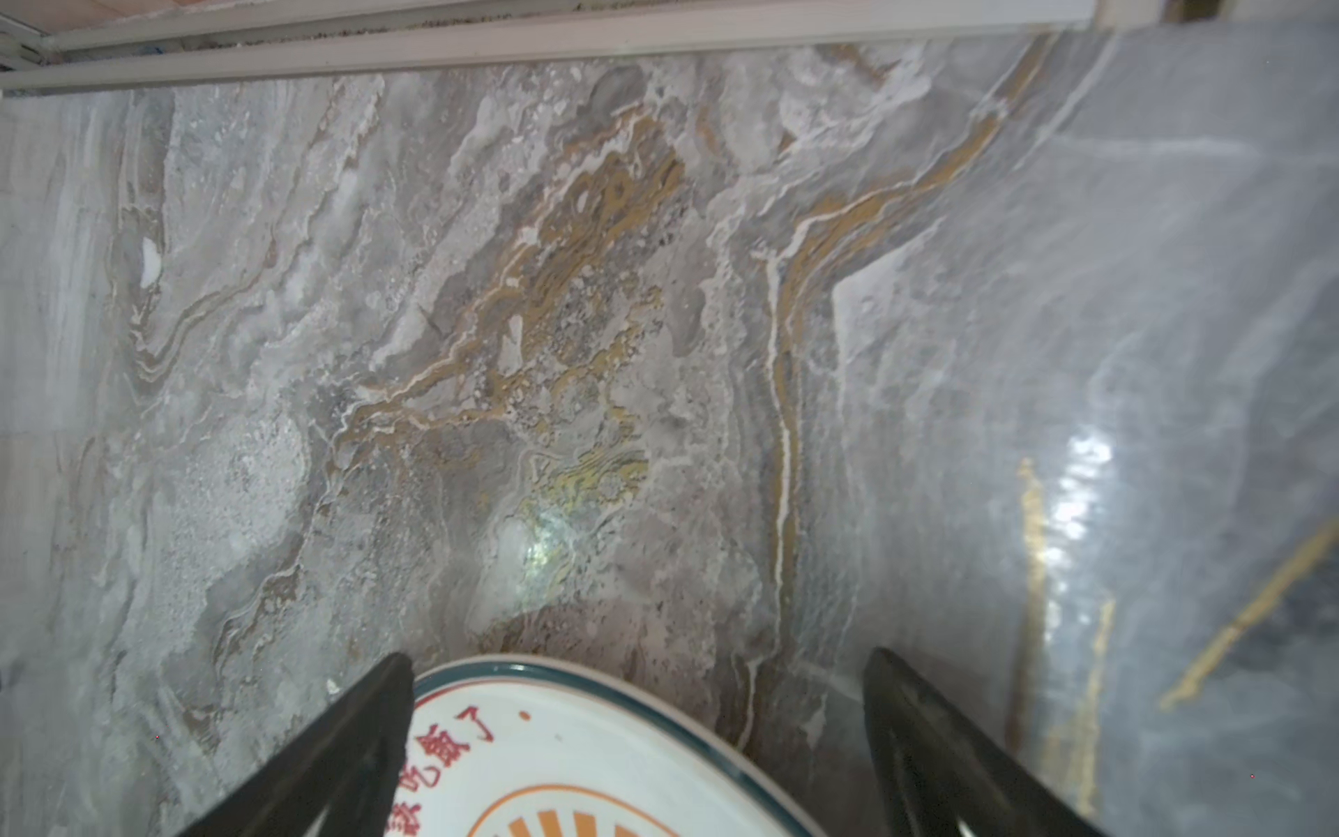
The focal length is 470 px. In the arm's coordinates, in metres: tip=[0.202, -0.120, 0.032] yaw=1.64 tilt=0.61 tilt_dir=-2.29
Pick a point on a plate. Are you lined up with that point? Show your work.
Plate: pixel (579, 754)
Spot straight below the gripper: (670, 627)
Error right in the image ≈ -0.018 m
Error up in the image ≈ -0.028 m
Image right, in the arm's axes = (cos(yaw), sin(yaw)) = (cos(1.64), sin(1.64)) = (-0.069, 0.998)
Image up, in the arm's axes = (-sin(yaw), cos(yaw)) = (-0.998, -0.069)
Move = error right × image right + error up × image up = -0.018 × (-0.069, 0.998) + (-0.028) × (-0.998, -0.069) = (0.029, -0.016) m
Target = tip + move = (0.202, -0.120) + (0.029, -0.016) = (0.231, -0.136) m
Length of the move = √(0.029² + (-0.016)²) = 0.033 m
Lined up (within 0.02 m)? 0.033 ≥ 0.02, so no
